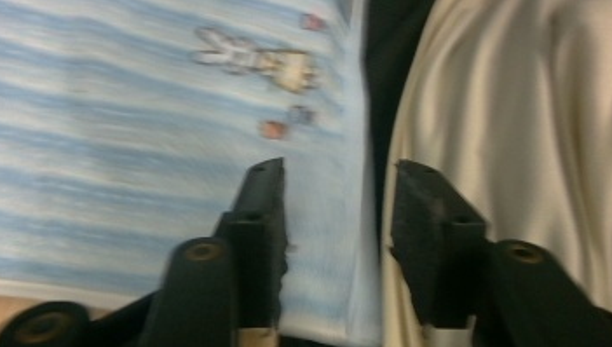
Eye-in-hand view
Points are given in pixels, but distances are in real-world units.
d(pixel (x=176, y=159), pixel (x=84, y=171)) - 0.042 m.
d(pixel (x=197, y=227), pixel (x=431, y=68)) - 0.160 m.
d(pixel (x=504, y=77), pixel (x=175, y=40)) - 0.179 m.
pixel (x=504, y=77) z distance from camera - 0.211 m.
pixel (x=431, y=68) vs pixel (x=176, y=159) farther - Pixel (x=431, y=68).
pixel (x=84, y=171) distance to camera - 0.177 m.
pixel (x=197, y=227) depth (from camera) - 0.184 m.
